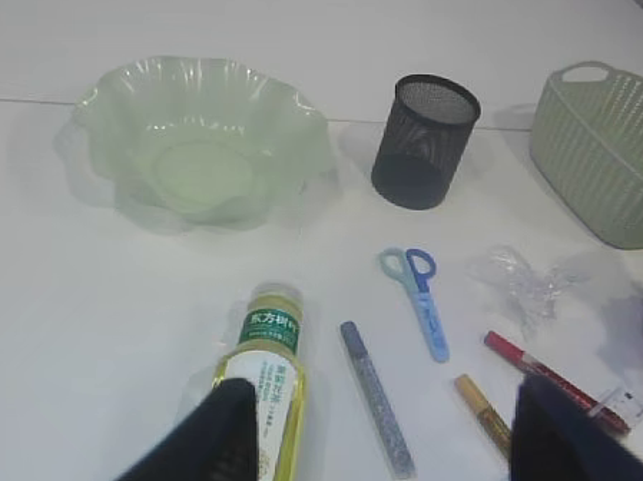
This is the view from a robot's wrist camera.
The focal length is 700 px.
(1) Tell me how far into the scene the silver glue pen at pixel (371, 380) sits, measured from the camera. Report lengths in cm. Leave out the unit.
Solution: 51.6
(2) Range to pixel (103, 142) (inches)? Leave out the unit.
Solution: 24.0
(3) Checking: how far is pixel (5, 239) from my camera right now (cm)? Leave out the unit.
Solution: 56.0
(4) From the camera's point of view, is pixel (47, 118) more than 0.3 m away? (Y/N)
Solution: Y
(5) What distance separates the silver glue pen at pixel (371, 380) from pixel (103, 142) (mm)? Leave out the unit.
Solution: 302
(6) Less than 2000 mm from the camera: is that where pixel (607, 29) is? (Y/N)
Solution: Y
